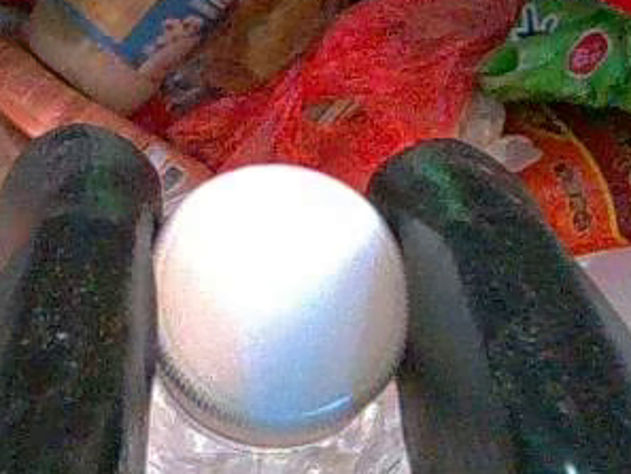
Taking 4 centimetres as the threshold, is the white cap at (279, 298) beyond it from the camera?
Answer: yes
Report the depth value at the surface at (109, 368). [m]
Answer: ~0.063 metres
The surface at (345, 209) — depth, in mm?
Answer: ~91 millimetres
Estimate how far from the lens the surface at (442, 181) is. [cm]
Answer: ~8.9 centimetres
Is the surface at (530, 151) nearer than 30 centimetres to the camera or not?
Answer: no
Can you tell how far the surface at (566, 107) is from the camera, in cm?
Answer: ~50.3 centimetres
